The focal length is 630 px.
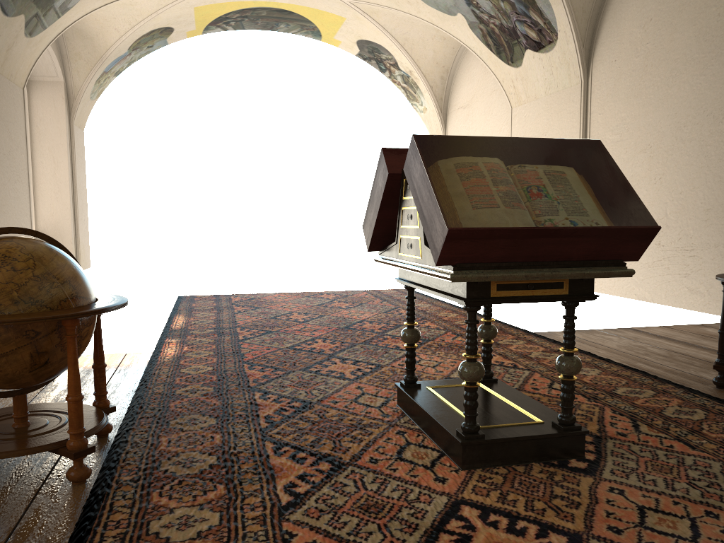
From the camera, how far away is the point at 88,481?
3.57m

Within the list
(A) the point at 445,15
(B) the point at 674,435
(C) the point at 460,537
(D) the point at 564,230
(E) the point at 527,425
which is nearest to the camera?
(C) the point at 460,537

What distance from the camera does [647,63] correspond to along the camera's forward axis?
35.6 feet

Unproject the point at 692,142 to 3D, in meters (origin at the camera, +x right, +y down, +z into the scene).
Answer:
(5.21, -2.23, 9.87)

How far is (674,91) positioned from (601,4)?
114 inches

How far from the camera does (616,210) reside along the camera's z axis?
138 inches

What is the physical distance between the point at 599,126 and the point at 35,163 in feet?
47.3

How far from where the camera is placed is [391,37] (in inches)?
712

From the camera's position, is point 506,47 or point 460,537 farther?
point 506,47

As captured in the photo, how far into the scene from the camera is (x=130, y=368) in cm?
629

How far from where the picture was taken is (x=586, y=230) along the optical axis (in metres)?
3.35

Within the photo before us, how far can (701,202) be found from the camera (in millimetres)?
9725

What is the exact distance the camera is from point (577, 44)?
40.2 ft

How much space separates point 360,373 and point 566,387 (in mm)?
2482

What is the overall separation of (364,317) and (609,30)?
746cm

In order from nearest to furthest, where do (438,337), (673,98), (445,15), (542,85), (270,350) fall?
(270,350), (438,337), (673,98), (542,85), (445,15)

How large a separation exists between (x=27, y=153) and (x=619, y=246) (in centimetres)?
1308

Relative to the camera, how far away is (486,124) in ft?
56.4

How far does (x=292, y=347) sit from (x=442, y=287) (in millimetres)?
3570

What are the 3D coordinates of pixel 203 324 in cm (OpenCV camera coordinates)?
(-220, 57, 869)

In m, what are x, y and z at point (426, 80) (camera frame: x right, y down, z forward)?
(1.99, -6.27, 19.30)

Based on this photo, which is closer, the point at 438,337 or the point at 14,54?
the point at 438,337

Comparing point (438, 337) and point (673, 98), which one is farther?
point (673, 98)
